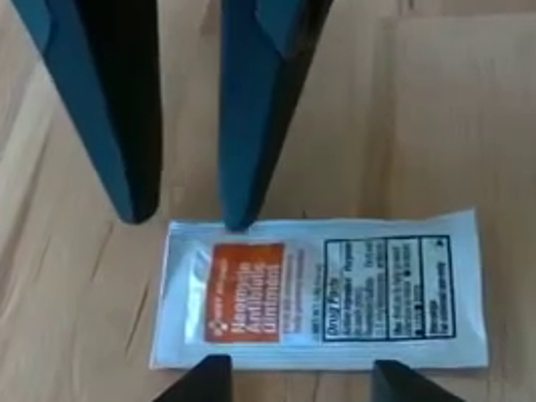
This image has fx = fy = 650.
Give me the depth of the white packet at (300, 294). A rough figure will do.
13 cm
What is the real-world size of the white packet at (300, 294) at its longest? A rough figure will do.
6 cm
